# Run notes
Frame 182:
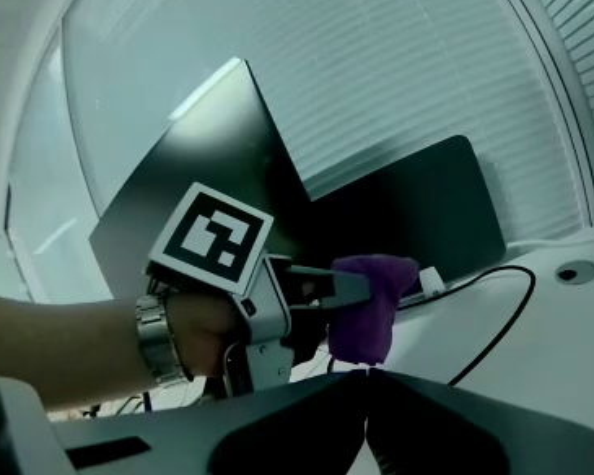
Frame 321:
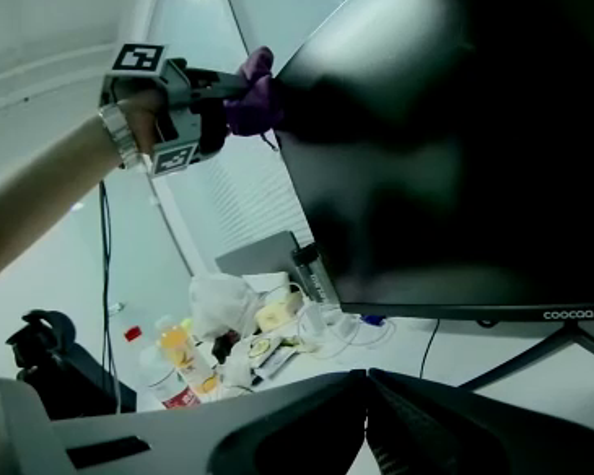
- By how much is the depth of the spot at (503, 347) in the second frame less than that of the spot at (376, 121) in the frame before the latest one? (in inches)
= 7.2
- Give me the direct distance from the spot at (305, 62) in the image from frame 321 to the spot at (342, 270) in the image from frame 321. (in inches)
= 10.8
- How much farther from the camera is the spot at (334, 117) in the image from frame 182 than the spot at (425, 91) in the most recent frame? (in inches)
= 10.9
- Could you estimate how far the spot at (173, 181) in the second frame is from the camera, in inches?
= 65.0
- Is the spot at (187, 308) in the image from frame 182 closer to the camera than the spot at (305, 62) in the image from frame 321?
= Yep
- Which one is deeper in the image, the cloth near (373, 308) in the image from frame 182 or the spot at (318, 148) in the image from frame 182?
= spot at (318, 148) in the image from frame 182
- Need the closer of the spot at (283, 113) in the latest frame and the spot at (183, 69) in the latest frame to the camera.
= spot at (183, 69) in the latest frame
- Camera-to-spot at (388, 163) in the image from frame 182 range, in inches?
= 16.7
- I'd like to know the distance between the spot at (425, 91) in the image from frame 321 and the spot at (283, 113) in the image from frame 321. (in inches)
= 8.0
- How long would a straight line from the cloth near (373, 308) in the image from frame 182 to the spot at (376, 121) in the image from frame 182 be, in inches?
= 13.8
